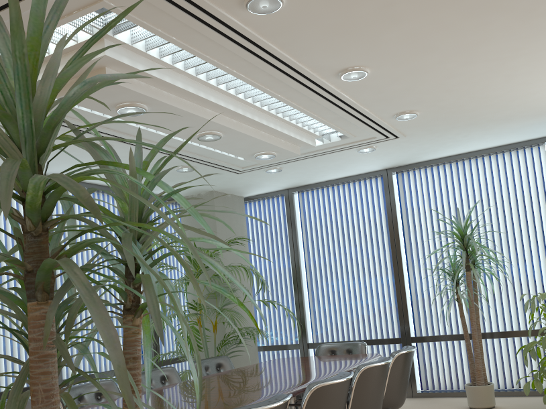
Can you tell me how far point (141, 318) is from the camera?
4.08 feet

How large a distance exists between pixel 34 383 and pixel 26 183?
35 cm

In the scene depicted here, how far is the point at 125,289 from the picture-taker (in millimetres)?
1246

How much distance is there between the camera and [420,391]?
24.6 feet

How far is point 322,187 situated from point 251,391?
4621 mm

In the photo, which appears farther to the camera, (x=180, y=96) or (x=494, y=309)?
(x=494, y=309)

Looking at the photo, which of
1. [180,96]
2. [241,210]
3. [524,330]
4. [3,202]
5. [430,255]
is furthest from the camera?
[241,210]

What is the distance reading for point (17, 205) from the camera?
6451 mm

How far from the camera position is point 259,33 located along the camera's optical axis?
3.75m

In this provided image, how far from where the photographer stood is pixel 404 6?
141 inches

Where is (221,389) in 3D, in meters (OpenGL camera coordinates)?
(-0.41, -1.45, -4.56)

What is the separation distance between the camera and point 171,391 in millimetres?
4694

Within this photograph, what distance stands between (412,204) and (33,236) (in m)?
7.24

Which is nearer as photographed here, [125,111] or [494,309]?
[125,111]

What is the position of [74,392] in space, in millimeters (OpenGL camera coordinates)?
(-1624, -1540, -4771)

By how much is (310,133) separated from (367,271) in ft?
9.17

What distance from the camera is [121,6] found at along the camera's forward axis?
10.8 feet

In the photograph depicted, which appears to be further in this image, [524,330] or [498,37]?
[524,330]

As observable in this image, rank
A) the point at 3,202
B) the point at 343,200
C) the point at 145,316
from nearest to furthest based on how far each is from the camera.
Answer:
the point at 3,202, the point at 145,316, the point at 343,200

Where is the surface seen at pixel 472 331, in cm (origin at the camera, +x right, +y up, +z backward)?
(222, -141, -646)

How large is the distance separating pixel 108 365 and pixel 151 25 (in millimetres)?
4814

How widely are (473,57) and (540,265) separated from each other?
364 centimetres

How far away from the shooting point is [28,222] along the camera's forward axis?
1027 mm
